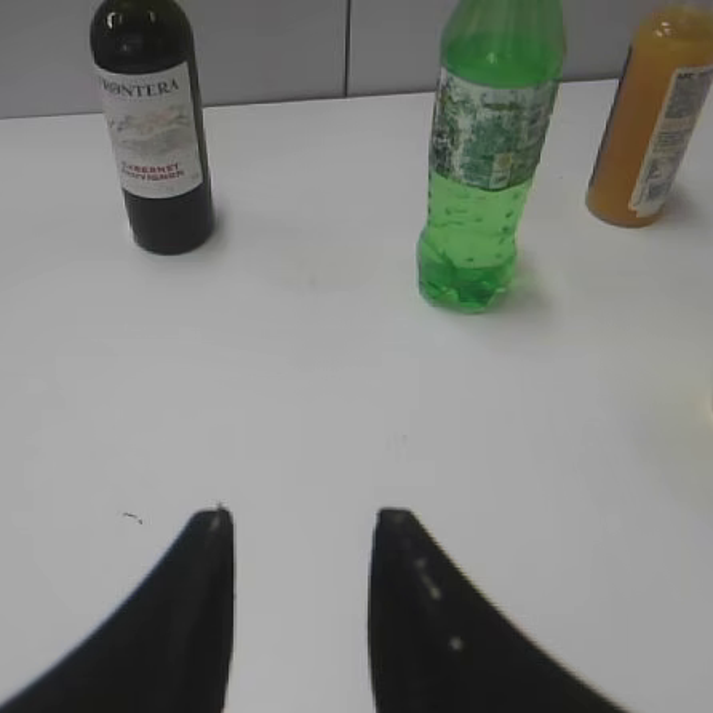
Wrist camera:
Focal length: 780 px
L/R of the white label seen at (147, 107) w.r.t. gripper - Left
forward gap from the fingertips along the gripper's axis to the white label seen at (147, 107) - 39.7 centimeters
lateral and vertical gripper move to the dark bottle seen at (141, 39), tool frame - 8.7 centimeters to the left, 8.7 centimeters up
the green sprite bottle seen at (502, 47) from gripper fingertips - 33.3 centimeters
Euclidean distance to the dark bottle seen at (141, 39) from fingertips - 40.6 centimeters
